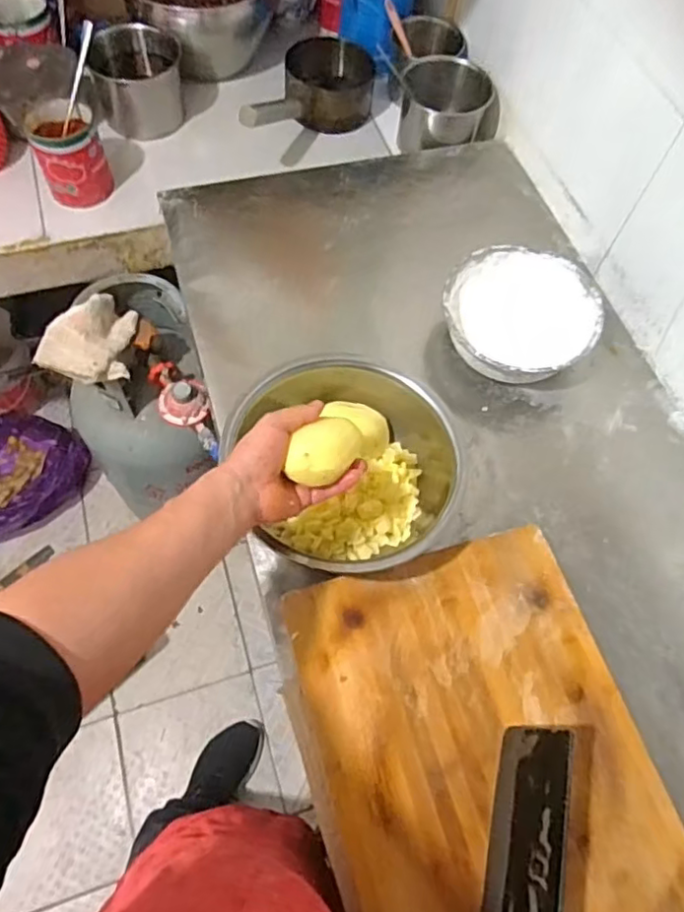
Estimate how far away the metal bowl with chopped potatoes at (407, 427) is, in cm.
71.3
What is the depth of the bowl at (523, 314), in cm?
81.7
